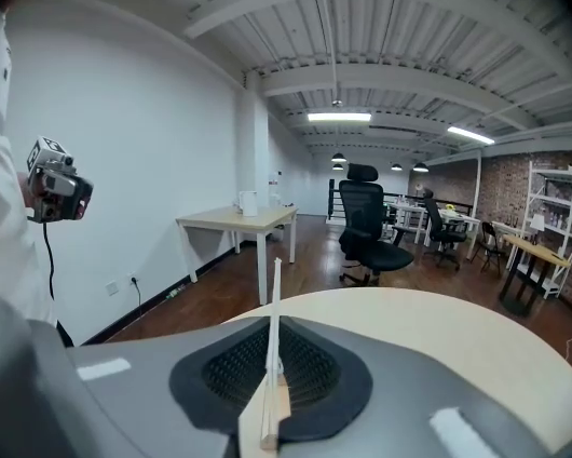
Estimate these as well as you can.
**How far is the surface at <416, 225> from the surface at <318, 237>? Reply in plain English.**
The direct distance between the surface at <416, 225> and the surface at <318, 237> works out to 2792 mm.

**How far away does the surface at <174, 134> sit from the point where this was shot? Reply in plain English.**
The surface at <174, 134> lies at roughly 1231 mm from the camera.

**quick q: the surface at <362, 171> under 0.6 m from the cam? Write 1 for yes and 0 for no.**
0

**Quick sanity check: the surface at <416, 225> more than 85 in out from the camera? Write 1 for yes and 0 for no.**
1

